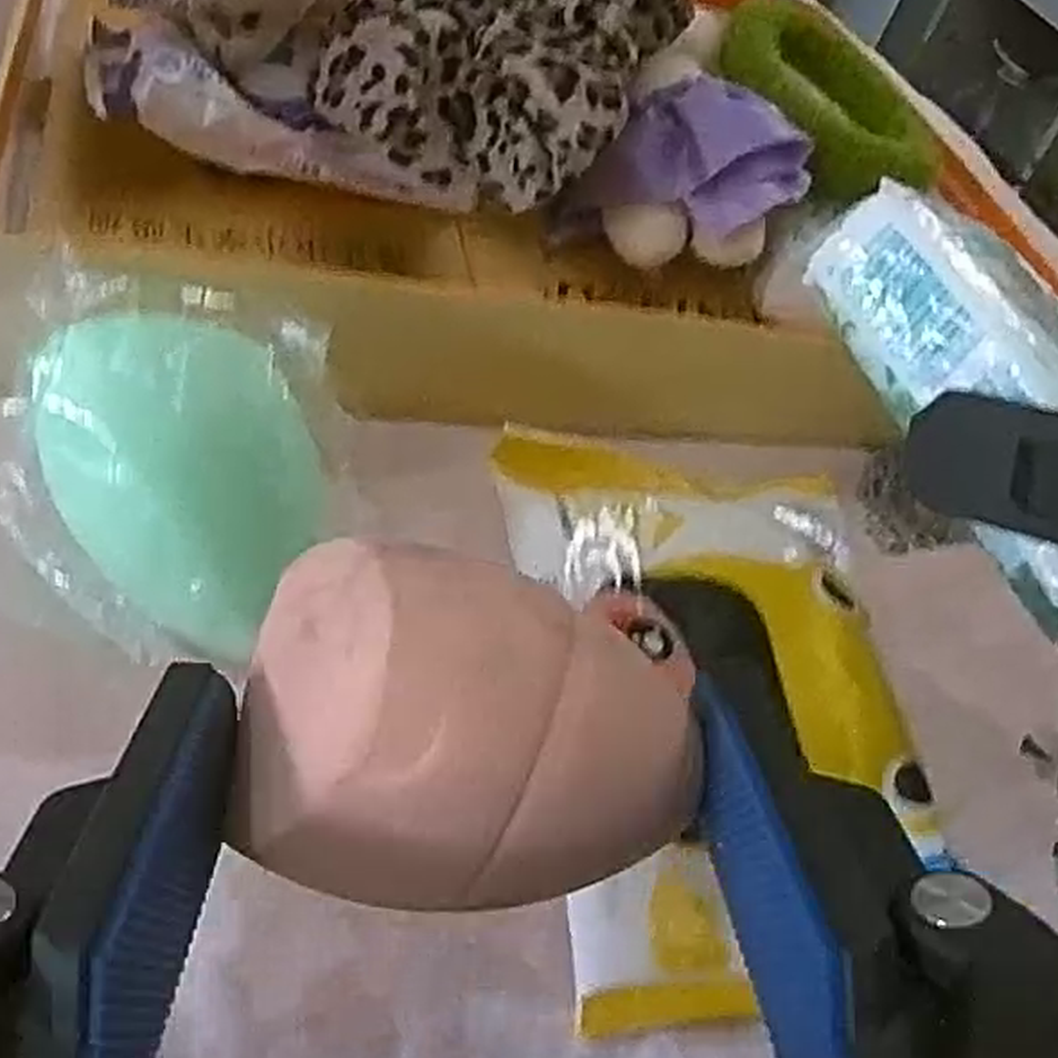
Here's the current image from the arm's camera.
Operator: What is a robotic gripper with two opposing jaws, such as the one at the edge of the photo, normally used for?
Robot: It is normally used for grasping and moving objects.
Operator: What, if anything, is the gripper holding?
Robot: The gripper is holding a rounded, pinkish-peach object between its jaws.
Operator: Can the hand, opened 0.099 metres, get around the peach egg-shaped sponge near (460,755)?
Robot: yes
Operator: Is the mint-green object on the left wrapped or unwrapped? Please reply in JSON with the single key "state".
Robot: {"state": "wrapped"}
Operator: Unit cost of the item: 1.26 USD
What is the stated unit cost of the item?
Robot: 1.26 USD
